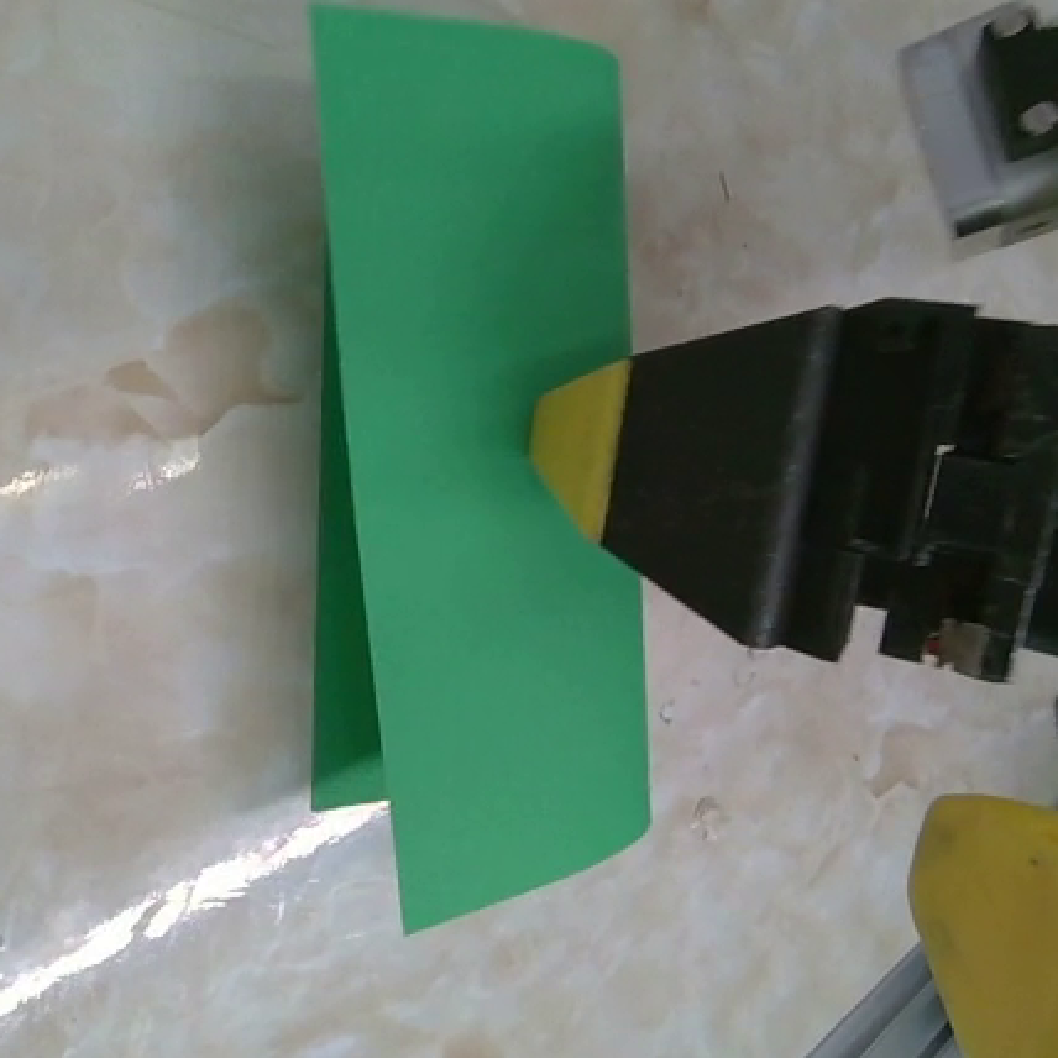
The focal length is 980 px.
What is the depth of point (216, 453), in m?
0.224
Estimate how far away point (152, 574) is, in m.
0.216
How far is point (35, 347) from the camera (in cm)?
20.3
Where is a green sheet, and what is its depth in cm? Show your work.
Pixel: (480, 634)
Edge pixels: (478, 25), (481, 905)
Size in pixels = sqrt((481 - 478)^2 + (905 - 25)^2) = 880 px
Real size: about 19.6 cm
Depth = focal length * real size / size in pixels = 980 * 19.6 / 880 = 21.8 cm
